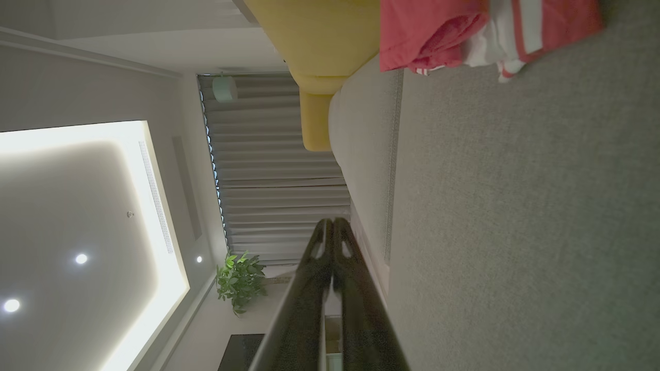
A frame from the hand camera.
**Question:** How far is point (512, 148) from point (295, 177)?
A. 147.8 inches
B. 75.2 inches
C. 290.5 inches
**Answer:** A

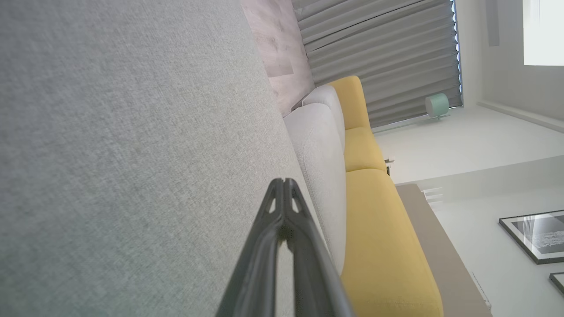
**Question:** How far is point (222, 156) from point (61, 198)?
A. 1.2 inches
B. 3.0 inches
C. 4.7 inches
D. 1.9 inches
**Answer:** C

